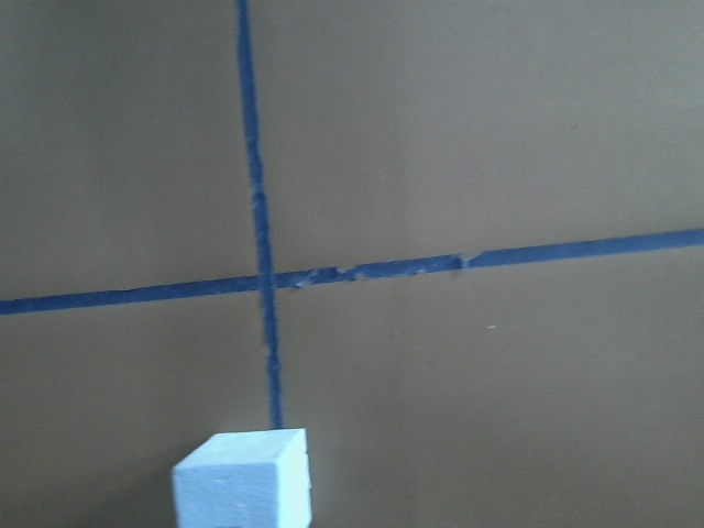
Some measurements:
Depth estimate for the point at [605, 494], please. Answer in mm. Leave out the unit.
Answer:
309
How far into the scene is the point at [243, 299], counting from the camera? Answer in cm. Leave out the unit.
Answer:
33
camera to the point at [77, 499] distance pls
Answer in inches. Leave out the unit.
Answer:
14
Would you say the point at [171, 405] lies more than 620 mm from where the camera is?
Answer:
No.
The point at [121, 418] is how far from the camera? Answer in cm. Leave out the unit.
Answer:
34
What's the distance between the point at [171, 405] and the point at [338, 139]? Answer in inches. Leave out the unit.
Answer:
8
